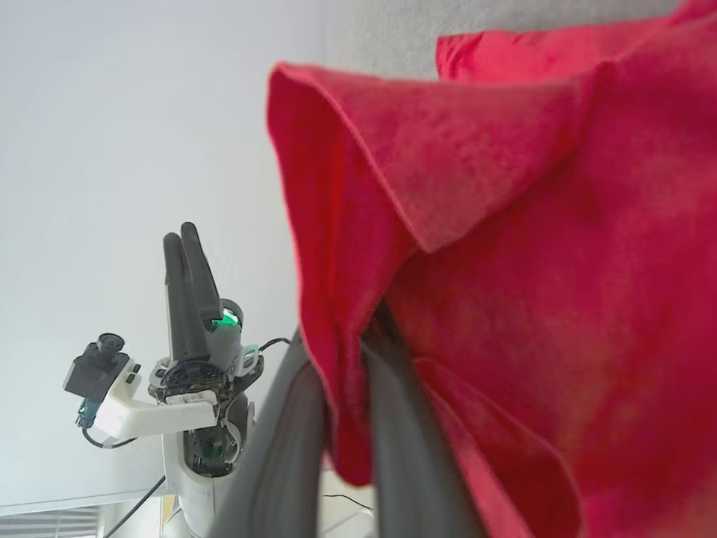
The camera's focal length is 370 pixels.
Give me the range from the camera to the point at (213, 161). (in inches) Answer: 25.5in.
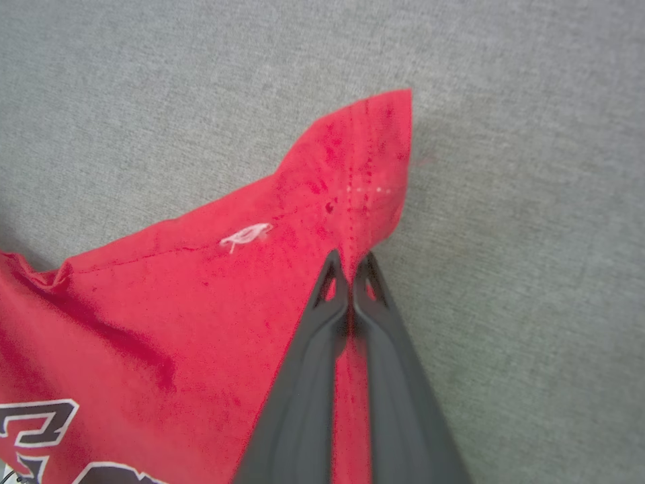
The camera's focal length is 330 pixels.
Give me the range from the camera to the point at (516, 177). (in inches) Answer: 5.0in.
